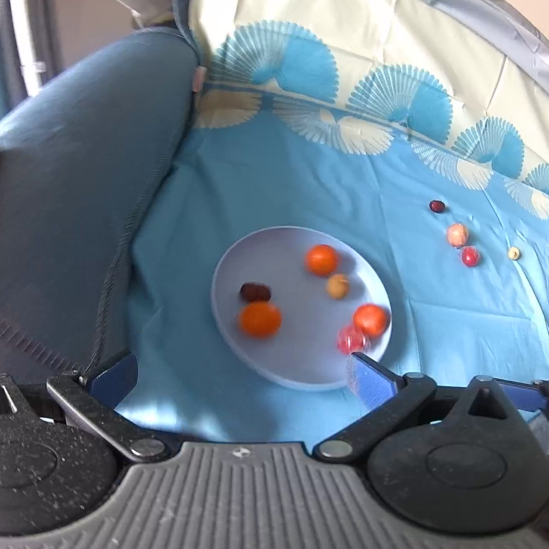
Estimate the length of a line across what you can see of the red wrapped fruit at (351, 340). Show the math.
Actual size ≈ 2.7 cm
Edges: (341, 352), (359, 332)
Size in the image = √((359 - 341)² + (352 - 332)²) = 27 px
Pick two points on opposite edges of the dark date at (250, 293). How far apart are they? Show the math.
Actual size ≈ 3.3 cm
Edges: (239, 293), (270, 293)
Size in the image = 270 - 239 = 31 px
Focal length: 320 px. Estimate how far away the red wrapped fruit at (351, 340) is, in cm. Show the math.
Depth = focal length × actual size / size in the image = 320 × 2.7 / 27 = 32.0 cm
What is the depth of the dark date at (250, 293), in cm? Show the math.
Depth = focal length × actual size / size in the image = 320 × 3.3 / 31 = 34.1 cm
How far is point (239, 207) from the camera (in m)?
0.423
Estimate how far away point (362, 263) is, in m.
0.364
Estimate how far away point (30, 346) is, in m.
0.169
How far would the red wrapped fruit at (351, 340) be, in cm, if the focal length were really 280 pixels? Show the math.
Depth = focal length × actual size / size in the image = 280 × 2.7 / 27 = 28.0 cm
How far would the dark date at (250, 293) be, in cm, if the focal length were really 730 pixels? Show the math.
Depth = focal length × actual size / size in the image = 730 × 3.3 / 31 = 77.7 cm
